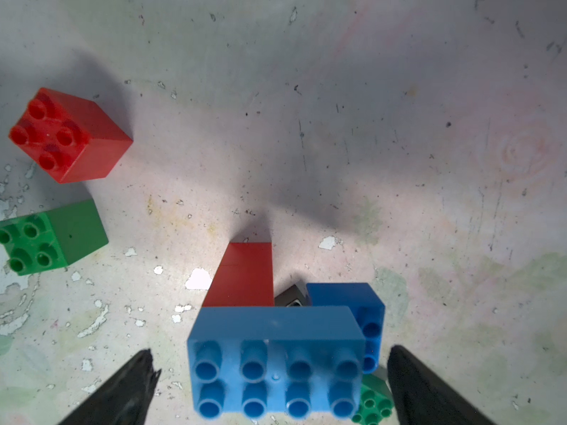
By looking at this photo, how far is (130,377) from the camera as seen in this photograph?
0.243 ft

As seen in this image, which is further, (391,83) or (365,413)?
(365,413)

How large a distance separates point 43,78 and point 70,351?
7.73 inches

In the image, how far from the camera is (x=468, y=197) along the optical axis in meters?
0.18

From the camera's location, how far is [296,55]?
0.16 meters

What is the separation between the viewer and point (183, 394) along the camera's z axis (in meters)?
0.20

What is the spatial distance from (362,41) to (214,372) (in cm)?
18.3

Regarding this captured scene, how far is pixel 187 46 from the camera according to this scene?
15.1 cm

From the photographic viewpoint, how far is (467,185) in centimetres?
18.2

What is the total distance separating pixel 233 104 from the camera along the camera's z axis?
0.16 metres

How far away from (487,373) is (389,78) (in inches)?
9.46

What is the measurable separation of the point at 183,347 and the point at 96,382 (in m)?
0.09

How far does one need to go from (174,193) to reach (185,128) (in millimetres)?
43

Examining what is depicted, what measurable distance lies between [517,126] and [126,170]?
0.27m

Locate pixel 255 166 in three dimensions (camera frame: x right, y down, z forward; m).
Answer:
(-0.020, -0.030, 0.169)

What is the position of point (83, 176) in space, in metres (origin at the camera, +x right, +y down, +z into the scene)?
(-0.122, -0.020, 0.137)

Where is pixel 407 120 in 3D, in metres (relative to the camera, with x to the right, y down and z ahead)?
(0.082, -0.057, 0.171)

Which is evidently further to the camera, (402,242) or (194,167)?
(402,242)

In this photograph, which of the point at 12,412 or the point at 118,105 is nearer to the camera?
the point at 118,105

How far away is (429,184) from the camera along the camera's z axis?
0.590ft

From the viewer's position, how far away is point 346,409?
0.217ft
